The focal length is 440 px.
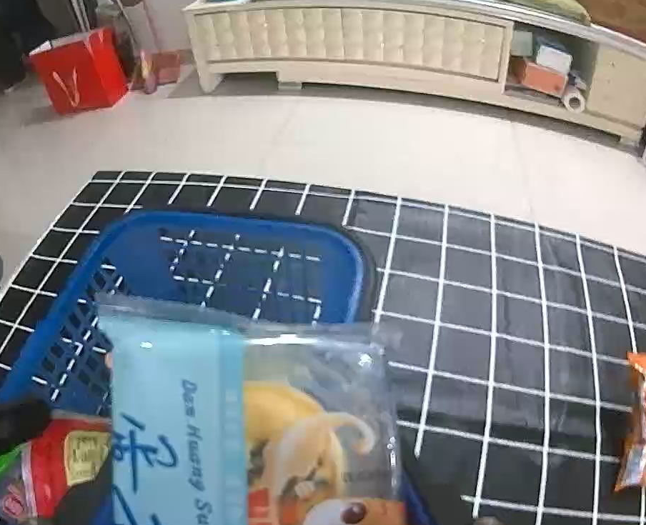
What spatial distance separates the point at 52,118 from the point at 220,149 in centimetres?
108.2

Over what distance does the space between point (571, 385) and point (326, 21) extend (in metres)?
1.41

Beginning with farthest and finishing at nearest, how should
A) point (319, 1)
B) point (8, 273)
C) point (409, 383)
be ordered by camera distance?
1. point (319, 1)
2. point (8, 273)
3. point (409, 383)

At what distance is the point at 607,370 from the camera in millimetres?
321

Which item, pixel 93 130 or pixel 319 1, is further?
pixel 93 130

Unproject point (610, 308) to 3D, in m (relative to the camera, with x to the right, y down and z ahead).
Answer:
(0.288, 0.032, 0.365)

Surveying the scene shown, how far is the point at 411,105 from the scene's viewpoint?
1488 mm

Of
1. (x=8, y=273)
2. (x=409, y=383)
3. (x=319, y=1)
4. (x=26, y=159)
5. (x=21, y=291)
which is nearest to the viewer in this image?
(x=409, y=383)

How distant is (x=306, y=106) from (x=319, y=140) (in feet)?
0.77

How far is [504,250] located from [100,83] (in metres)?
1.80

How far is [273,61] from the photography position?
1.52 m

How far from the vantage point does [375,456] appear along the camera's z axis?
0.313 ft

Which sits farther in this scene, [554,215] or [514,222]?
[554,215]

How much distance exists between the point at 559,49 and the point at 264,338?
1.62m

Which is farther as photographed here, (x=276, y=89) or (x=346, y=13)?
(x=276, y=89)

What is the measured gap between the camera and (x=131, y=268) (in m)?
0.28

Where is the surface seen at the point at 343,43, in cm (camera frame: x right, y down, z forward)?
(9.4, -77.8, 141.7)

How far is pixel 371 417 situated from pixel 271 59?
64.50 inches

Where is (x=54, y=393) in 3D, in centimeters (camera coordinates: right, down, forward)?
(-16.4, 7.7, 22.3)

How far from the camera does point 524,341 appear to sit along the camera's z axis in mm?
345

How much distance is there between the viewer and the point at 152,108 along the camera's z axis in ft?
5.36

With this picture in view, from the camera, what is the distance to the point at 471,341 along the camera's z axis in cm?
34.6

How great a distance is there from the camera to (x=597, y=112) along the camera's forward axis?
133.2 cm
